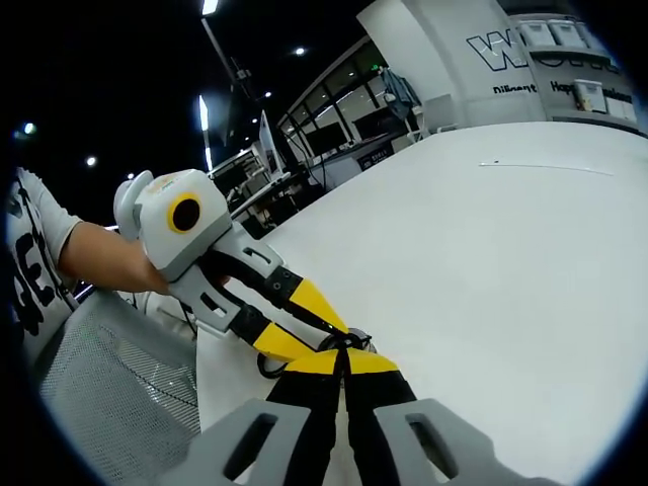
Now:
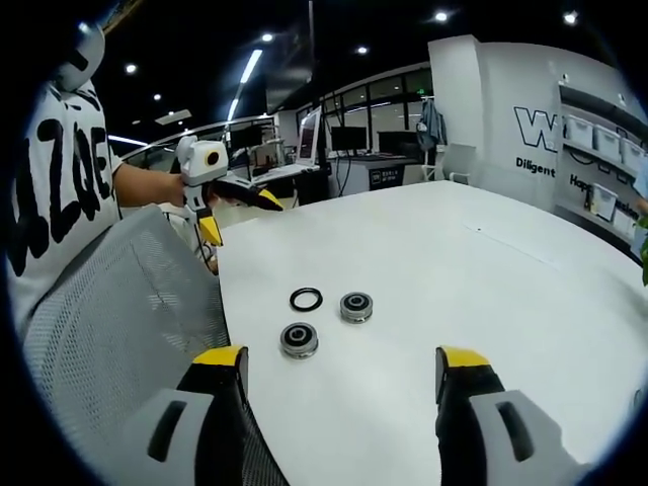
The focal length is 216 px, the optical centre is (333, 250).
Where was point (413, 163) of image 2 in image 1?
[398, 136]
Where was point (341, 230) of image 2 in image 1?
[325, 232]
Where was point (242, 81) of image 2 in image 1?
[204, 128]
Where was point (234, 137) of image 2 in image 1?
[218, 183]
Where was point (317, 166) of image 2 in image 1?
[287, 173]
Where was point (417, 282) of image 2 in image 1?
[442, 270]
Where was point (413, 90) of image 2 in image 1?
[367, 69]
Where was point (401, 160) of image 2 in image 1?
[385, 138]
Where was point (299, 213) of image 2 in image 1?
[281, 231]
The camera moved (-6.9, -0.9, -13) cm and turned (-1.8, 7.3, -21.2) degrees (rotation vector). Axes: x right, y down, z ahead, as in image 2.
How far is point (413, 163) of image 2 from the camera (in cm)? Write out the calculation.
Same point in image 1: (398, 136)
Lens distortion: too large to triangulate
Depth ≈ 226.2 cm
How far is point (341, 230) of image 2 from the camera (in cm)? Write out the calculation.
Same point in image 1: (325, 232)
Lens distortion: small
Corrected for the turn = (325, 232) rotated by (1.8, -7.3, 21.2) degrees = (306, 218)
Shift in x = 306 - 341 = -35 px
Pixels from centre = 306 - 333 = -27 px
Depth = (focal length · move right - pixels from centre · move ahead) / shift = (216 · (-6.9) - (-27) · (-13)) / (-35) = (-1490.4 - 351) / (-35) = -1841.4 / (-35) = 52.6 cm
